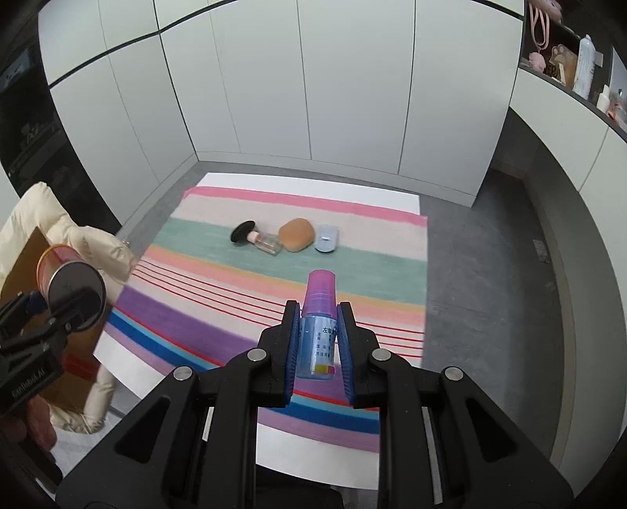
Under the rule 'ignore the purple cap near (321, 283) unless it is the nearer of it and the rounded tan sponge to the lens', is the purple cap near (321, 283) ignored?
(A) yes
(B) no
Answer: B
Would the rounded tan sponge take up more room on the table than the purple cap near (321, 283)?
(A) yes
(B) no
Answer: A
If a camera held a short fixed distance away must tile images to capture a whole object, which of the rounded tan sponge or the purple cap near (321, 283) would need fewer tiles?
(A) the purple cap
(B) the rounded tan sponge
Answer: A
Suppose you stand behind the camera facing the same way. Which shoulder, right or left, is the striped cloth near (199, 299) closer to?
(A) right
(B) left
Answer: B
